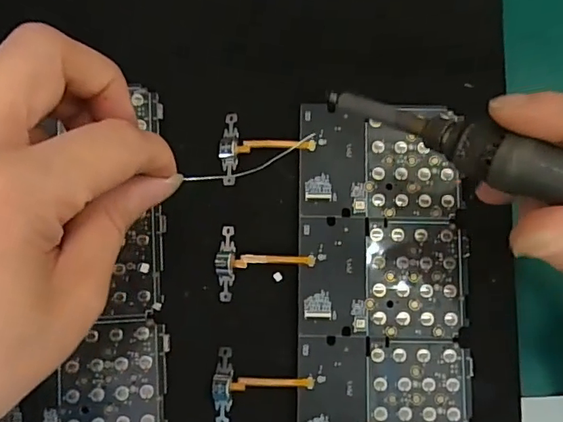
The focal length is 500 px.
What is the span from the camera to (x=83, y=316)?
15.7 cm

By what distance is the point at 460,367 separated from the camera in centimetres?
23.2

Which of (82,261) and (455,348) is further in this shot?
(455,348)

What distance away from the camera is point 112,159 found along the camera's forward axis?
0.15m

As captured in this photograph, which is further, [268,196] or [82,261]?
[268,196]

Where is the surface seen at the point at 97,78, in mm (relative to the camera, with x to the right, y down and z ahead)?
(-59, -42, 161)

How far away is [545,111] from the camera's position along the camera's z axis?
0.15 meters

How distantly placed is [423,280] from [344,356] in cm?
5.2

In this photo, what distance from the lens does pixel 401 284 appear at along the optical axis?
0.774 ft

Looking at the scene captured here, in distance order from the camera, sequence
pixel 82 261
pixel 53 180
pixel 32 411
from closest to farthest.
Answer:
pixel 53 180
pixel 82 261
pixel 32 411

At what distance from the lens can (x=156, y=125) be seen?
0.24 m

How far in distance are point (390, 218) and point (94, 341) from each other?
0.493ft

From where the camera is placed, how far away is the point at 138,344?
0.760ft

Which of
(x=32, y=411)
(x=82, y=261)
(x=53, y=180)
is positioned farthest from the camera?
(x=32, y=411)

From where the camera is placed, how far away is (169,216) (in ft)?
0.79

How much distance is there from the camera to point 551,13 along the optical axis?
0.49 m

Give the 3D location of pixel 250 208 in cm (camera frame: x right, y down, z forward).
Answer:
(-1.5, -0.1, 24.3)

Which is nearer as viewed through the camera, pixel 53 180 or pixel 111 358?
pixel 53 180

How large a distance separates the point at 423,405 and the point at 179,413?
4.41 inches

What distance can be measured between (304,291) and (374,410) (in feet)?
0.20

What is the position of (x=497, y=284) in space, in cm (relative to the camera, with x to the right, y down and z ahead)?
(10.4, 3.6, 24.1)

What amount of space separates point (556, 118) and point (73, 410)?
0.747 feet

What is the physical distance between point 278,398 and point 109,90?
0.15m
